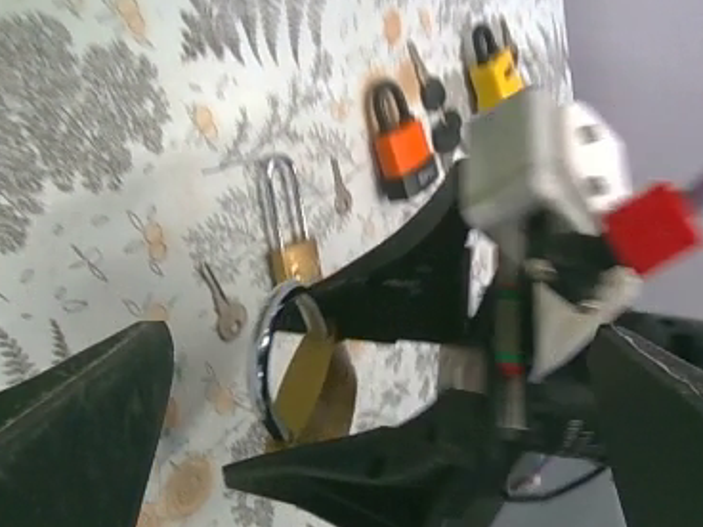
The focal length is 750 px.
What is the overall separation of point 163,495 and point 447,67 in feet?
1.169

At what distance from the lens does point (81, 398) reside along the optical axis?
0.109 m

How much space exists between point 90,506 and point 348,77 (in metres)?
0.363

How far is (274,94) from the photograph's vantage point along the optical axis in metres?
0.389

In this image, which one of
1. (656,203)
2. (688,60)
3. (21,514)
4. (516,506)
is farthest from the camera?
(688,60)

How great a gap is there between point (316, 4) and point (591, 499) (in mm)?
709

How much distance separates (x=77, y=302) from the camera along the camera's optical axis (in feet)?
0.983

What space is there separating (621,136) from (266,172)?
0.552m

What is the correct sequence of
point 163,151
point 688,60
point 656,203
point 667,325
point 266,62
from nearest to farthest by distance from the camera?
1. point 656,203
2. point 667,325
3. point 163,151
4. point 266,62
5. point 688,60

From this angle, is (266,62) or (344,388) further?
(266,62)

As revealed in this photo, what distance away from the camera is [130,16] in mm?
314

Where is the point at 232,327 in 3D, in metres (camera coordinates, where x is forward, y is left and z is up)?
(0.372, 0.058, -0.031)

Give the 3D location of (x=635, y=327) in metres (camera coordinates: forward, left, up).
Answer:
(0.255, -0.098, -0.022)

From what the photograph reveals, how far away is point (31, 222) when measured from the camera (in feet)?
0.925

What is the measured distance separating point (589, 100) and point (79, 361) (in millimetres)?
779

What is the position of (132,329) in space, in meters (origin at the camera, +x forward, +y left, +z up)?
(0.138, 0.040, -0.012)

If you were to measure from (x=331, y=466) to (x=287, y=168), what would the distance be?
19.1 centimetres

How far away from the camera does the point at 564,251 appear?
0.185m

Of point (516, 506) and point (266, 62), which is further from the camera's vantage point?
point (516, 506)

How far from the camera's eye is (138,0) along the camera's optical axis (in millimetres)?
317

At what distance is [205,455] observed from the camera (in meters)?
0.360

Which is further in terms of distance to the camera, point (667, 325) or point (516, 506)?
point (516, 506)

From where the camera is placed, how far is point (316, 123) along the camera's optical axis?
42.0 cm
